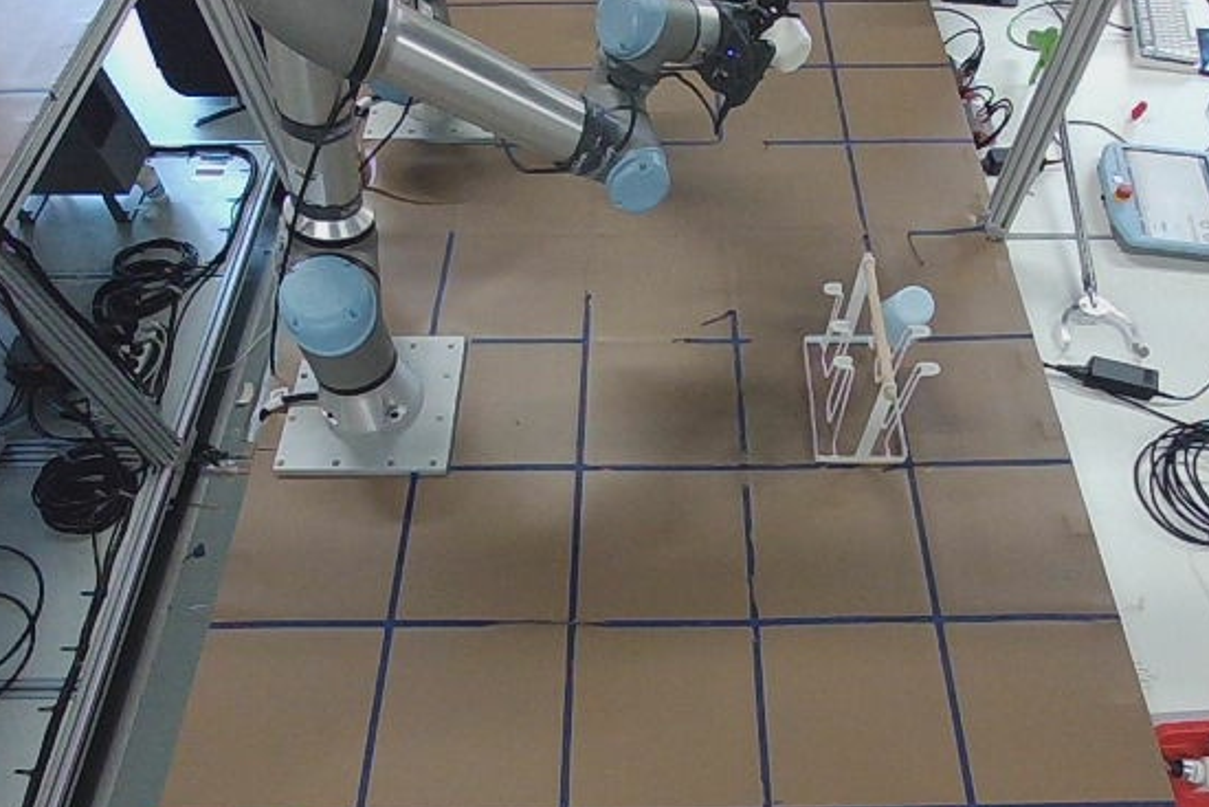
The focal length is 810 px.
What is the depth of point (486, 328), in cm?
131.0
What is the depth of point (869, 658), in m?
1.032
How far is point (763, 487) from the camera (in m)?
1.161
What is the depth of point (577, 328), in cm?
130.9
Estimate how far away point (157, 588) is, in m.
1.965
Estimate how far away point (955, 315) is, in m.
1.315
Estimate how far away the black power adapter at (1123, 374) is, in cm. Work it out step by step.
Opposite edges: (1088, 365), (1158, 383)
Actual span ≈ 11.2 cm
Apparent span = √((1158 - 1088)² + (383 - 365)²) = 72 px
Distance from the camera = focal length × actual span / apparent span = 810 × 11.2 / 72 = 126.0 cm
